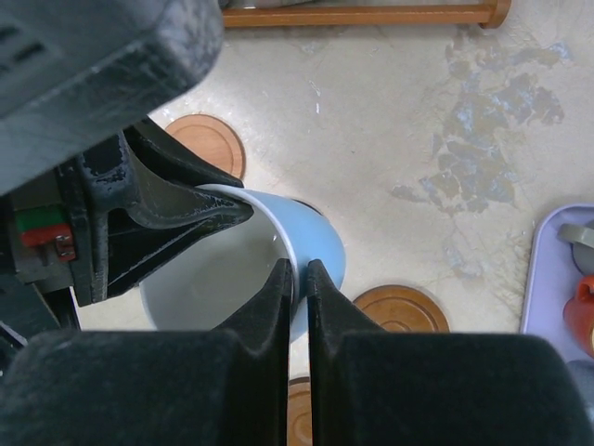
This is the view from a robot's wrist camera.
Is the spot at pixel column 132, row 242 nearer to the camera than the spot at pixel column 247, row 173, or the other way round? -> The spot at pixel column 132, row 242.
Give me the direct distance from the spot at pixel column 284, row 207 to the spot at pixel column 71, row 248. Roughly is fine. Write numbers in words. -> Ninety-one millimetres.
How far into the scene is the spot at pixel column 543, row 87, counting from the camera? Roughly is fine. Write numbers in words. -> Three hundred thirty-three millimetres.
